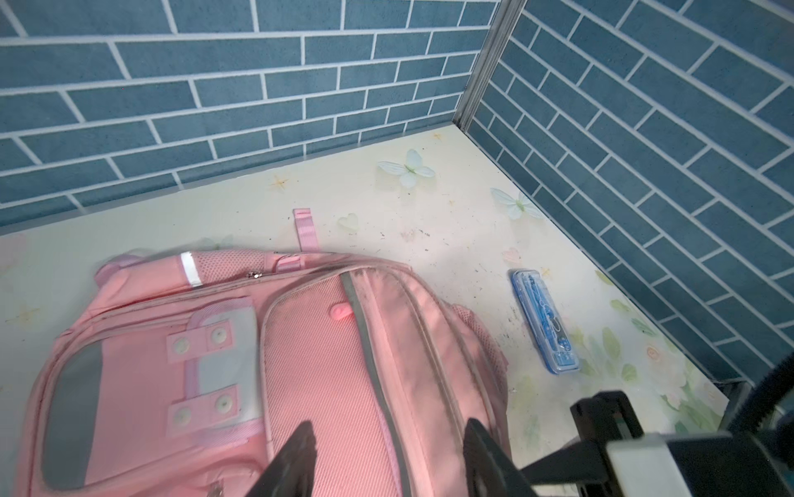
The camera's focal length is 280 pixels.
Compared with the fingertips, the pink buckle near (202, 340) sits off to the side by 177 mm to the left.
The along-axis distance from the fingertips to the pink buckle near (202, 340) works out to 156 mm.
